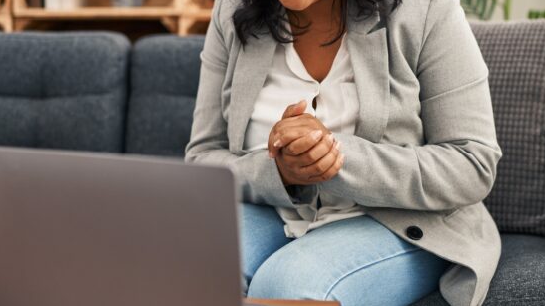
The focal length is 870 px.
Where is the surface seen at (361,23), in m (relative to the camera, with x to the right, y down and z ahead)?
(0.14, -0.20, 1.35)

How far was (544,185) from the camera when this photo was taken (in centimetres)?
158

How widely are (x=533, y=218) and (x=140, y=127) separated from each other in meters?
0.88

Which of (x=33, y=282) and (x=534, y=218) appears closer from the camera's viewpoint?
(x=33, y=282)

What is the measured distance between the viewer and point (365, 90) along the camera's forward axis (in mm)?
1318

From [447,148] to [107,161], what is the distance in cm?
70

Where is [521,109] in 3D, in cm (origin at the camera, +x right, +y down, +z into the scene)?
(47, -8, 161)

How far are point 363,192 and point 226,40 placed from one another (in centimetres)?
40

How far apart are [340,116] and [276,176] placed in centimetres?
15

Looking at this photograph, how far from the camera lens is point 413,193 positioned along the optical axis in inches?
49.0

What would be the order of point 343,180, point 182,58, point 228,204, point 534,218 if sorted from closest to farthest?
1. point 228,204
2. point 343,180
3. point 534,218
4. point 182,58

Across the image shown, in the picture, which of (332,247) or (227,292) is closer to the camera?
(227,292)

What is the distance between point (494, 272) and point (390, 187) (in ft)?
0.80

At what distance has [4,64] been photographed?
1991 millimetres

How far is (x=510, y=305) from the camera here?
131 centimetres

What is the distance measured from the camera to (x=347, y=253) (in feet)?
4.01

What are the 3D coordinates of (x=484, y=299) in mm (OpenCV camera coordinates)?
(318, 220, 1303)

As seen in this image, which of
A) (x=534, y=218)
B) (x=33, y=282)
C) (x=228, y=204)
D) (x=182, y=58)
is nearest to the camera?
(x=228, y=204)

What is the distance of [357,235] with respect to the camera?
1.27m

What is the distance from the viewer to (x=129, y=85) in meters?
2.01

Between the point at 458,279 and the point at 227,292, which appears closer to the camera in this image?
the point at 227,292

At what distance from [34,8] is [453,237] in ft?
6.43

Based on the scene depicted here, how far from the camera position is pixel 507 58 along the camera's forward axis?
5.43ft
